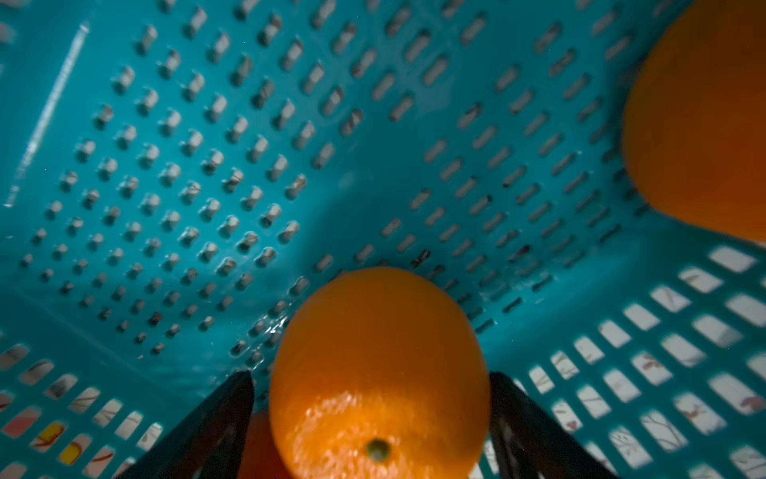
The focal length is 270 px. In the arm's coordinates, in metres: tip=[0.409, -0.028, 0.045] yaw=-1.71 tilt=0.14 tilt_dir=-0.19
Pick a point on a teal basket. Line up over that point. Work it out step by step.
Teal basket: at (207, 165)
Where the gripper would land: (373, 388)
Offset right in the picture ≈ -0.061 m
Offset up in the picture ≈ 0.069 m
Picture right, in the arm's axes = (cos(yaw), sin(yaw)) = (cos(-1.71), sin(-1.71)) = (-0.139, -0.990)
Picture up, in the arm's axes = (-sin(yaw), cos(yaw)) = (0.990, -0.139)
Move = offset right · picture right + offset up · picture up = -0.061 · (-0.139, -0.990) + 0.069 · (0.990, -0.139) = (0.077, 0.051) m
Goal = tip + move = (0.409, -0.028) + (0.077, 0.051) = (0.486, 0.023) m
Length of the move = √(0.077² + 0.051²) = 0.092 m
Lined up to begin with (within 0.02 m)? 0.092 ≥ 0.02, so no
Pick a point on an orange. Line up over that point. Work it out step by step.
Orange: at (379, 331)
Where the gripper would land: (373, 388)
Offset right in the picture ≈ 0.002 m
Offset up in the picture ≈ 0.029 m
Picture right, in the arm's axes = (cos(yaw), sin(yaw)) = (cos(-1.71), sin(-1.71)) = (-0.139, -0.990)
Picture up, in the arm's axes = (-sin(yaw), cos(yaw)) = (0.990, -0.139)
Move = offset right · picture right + offset up · picture up = 0.002 · (-0.139, -0.990) + 0.029 · (0.990, -0.139) = (0.028, -0.006) m
Goal = tip + move = (0.409, -0.028) + (0.028, -0.006) = (0.437, -0.034) m
Length of the move = √(0.028² + (-0.006)²) = 0.029 m
Lined up to begin with (within 0.02 m)? 0.029 ≥ 0.02, so no
